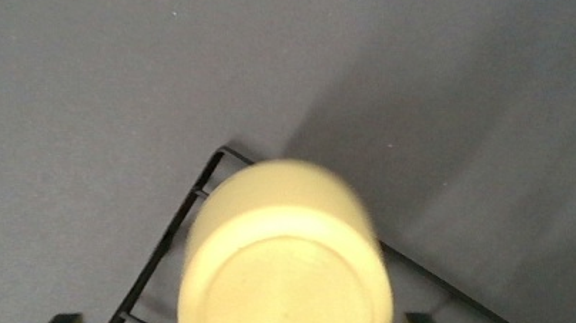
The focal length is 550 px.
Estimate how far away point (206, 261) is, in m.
0.147
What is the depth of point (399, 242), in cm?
29.8
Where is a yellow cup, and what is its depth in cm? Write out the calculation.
Position in the image: (285, 293)
Endpoints: (181, 290), (389, 290)
Apparent size = 389 − 181 = 208 px
True size ≈ 5.7 cm
Depth = focal length × true size ÷ apparent size = 550 × 5.7 ÷ 208 = 15.1 cm
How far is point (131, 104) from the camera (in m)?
0.292
